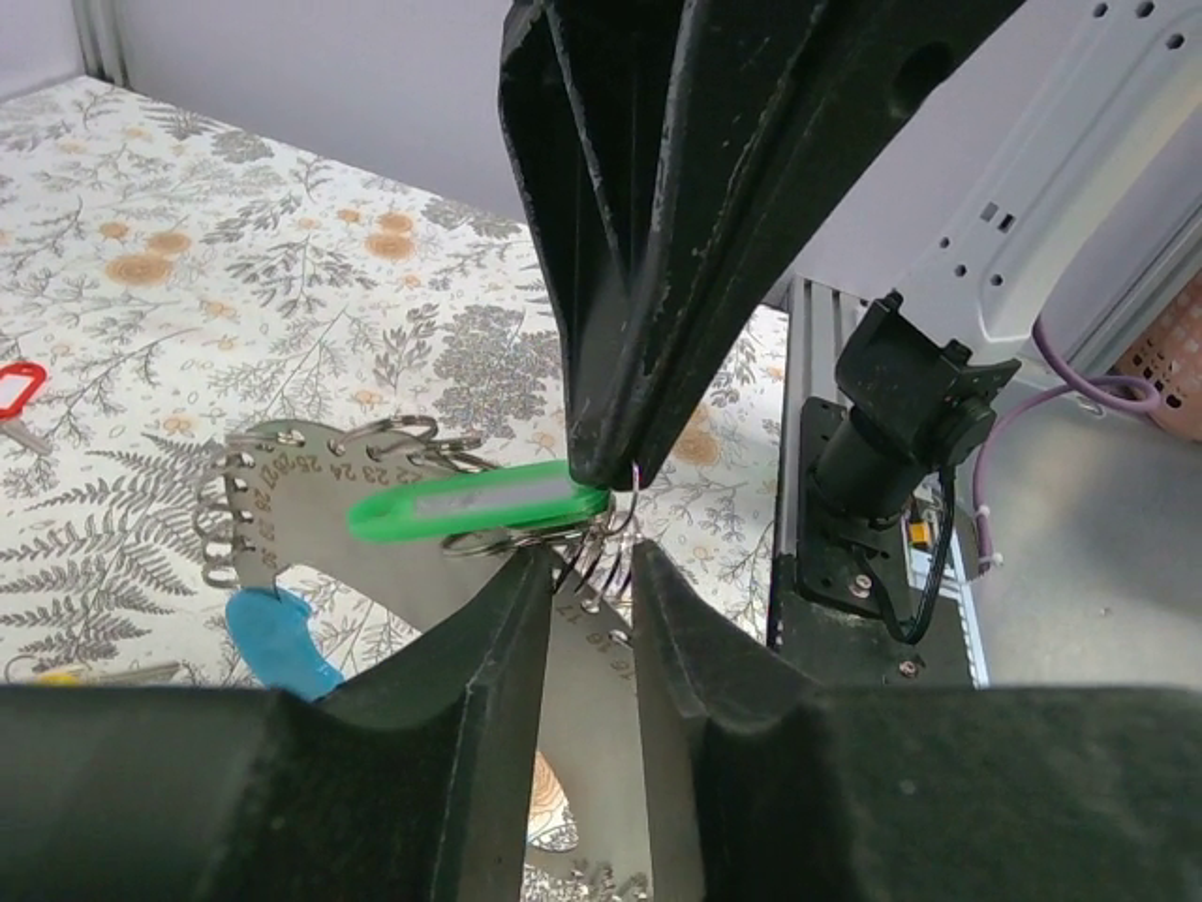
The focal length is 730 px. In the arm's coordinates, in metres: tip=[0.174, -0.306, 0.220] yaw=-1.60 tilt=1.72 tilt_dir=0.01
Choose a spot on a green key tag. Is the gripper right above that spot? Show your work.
Green key tag: pixel (536, 497)
Where the gripper would land: (586, 552)
Gap right in the picture: about -0.014 m
Gap up in the picture: about -0.003 m
Picture right, in the arm's axes = (cos(yaw), sin(yaw)) = (cos(-1.60), sin(-1.60)) = (-0.029, -1.000)
Picture up, in the arm's axes = (-sin(yaw), cos(yaw)) = (1.000, -0.029)
Move = gap right * picture right + gap up * picture up = -0.014 * (-0.029, -1.000) + (-0.003) * (1.000, -0.029) = (-0.003, 0.014) m
New position = tip + move = (0.174, -0.306) + (-0.003, 0.014) = (0.171, -0.292) m
Length of the move = sqrt((-0.003)^2 + 0.014^2) = 0.014 m
Lined up (within 0.02 m)? 0.014 < 0.02, so yes
